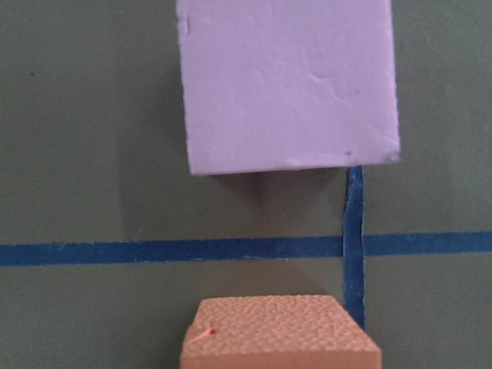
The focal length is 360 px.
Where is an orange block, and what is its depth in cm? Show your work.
Position in the image: (280, 336)
Edges: (187, 332), (364, 332)
Size in the image = 364 - 187 = 177 px
Actual size ≈ 6.1 cm
Distance from the camera = focal length · actual size / size in the image = 360 · 6.1 / 177 = 12.4 cm
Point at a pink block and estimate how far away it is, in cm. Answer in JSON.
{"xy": [289, 81], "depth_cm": 10.2}
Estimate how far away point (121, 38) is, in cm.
15.9
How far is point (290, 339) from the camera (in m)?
0.116
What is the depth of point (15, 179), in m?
0.160
